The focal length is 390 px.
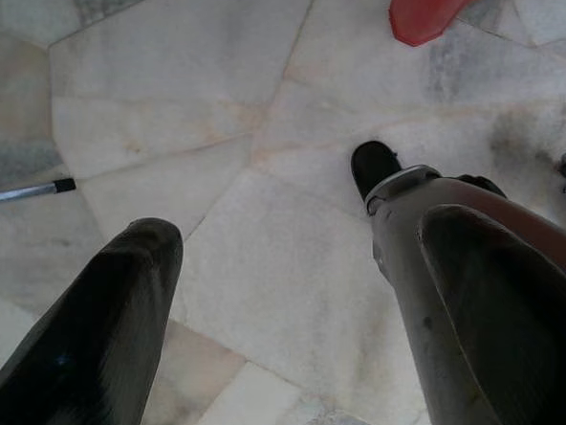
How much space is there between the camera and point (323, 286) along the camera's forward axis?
2.090ft

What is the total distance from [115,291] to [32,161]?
2.489 ft

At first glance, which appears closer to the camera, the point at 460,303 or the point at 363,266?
the point at 460,303

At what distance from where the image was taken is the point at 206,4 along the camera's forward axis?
589 millimetres

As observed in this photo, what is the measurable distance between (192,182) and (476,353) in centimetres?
59.8

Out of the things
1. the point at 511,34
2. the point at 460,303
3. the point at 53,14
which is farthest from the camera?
the point at 53,14

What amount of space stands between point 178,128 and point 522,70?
0.528m

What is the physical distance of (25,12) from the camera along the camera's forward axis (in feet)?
2.091

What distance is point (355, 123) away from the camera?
1.941 feet

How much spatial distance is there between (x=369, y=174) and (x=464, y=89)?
19.0 cm

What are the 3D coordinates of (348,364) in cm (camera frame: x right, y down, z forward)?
(11.0, 25.7, 65.2)

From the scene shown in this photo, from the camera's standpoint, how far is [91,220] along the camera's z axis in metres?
0.684

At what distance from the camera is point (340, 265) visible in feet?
2.059

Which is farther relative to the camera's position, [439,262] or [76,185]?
[76,185]

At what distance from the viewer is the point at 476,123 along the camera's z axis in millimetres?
575

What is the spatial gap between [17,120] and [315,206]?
55.0 centimetres

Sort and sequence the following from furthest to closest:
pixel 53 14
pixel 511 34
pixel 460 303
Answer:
pixel 53 14
pixel 511 34
pixel 460 303

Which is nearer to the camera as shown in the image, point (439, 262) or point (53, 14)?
point (439, 262)

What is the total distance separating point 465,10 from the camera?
0.552m

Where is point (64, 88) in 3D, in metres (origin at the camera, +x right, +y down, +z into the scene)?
(-0.375, -0.212, 0.649)

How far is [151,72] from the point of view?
61.9 centimetres

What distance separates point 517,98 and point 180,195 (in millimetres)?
543

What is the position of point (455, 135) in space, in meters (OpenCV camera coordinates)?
(0.260, -0.116, 0.581)
